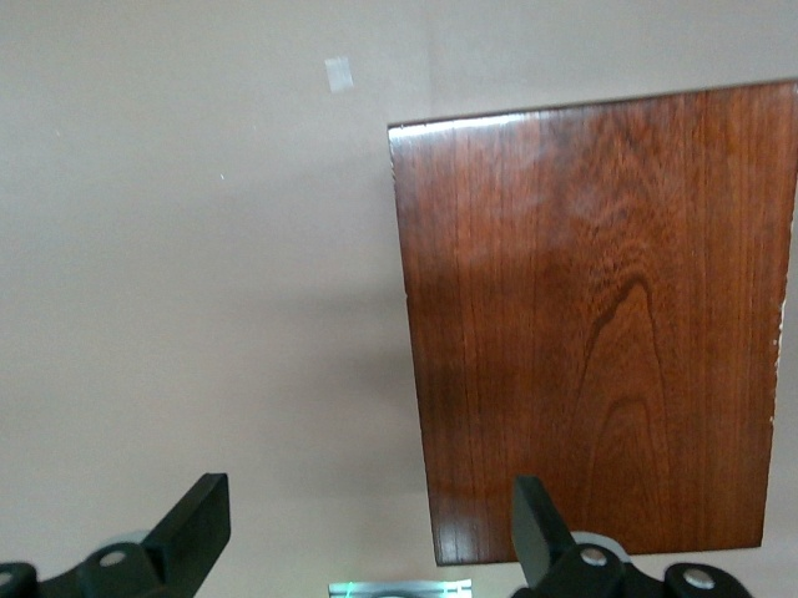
Input: By how much, and which way, is the box at (600,323) off to the side of the gripper?
[1] 0.147 metres left
[2] 0.147 metres right
Output: [2] 0.147 metres right
Input: Where does the box at (600,323) lie vertically with respect to the gripper's line of approach, according to the wrist camera?
[1] 0.034 metres up
[2] 0.034 metres down
Output: [1] 0.034 metres up
Input: how far do I still have to push forward to be even with the box at (600,323)
[1] 0.174 metres
[2] 0.505 metres
[3] 0.297 metres
Output: [1] 0.174 metres
